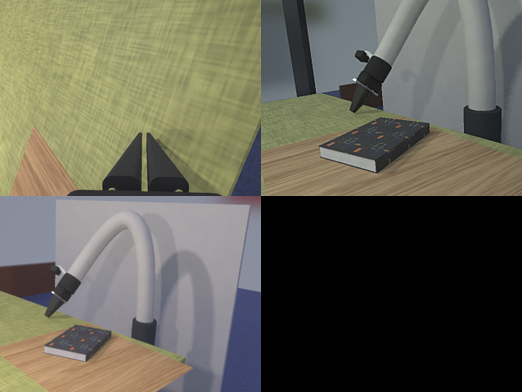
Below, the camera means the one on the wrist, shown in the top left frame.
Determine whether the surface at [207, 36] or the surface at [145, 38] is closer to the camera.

the surface at [207, 36]

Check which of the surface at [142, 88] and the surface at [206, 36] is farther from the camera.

the surface at [142, 88]

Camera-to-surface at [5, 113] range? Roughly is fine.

46 centimetres

